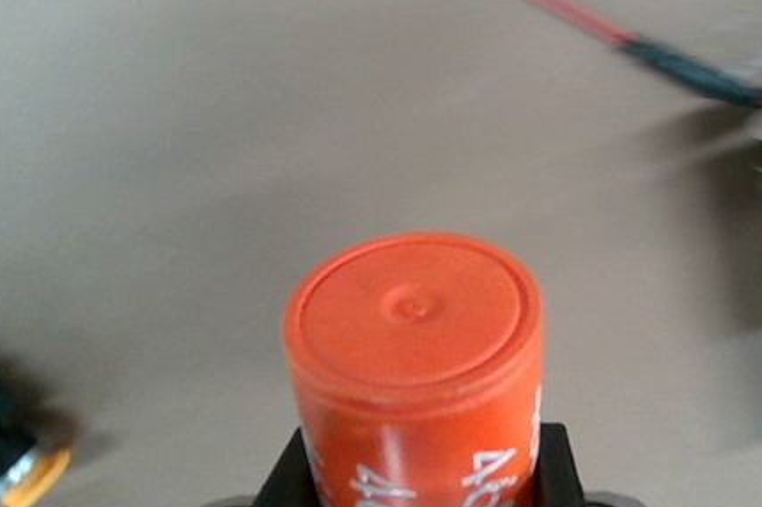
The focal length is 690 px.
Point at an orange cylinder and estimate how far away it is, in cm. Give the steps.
Location: (412, 334)
Opposite edges: (302, 425), (537, 425)
Apparent size = 537 − 302 = 235 px
Physical size ≈ 4.2 cm
Distance from the camera = focal length × physical size / apparent size = 690 × 4.2 / 235 = 12.3 cm
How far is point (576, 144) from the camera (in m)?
0.28
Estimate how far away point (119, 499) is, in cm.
35.4
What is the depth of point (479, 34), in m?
0.26
